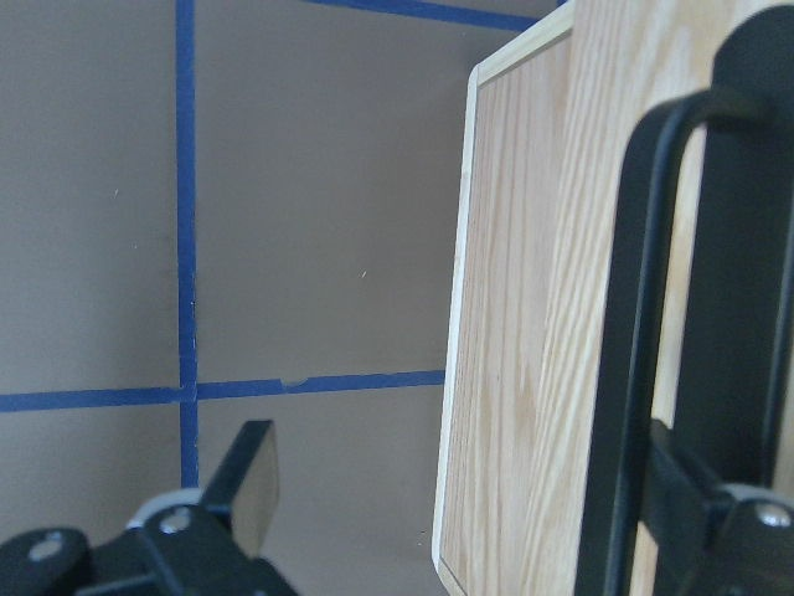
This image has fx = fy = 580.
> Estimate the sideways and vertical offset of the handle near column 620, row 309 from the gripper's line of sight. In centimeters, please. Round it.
right 4cm / up 4cm
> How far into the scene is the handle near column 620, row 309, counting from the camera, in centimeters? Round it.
13cm
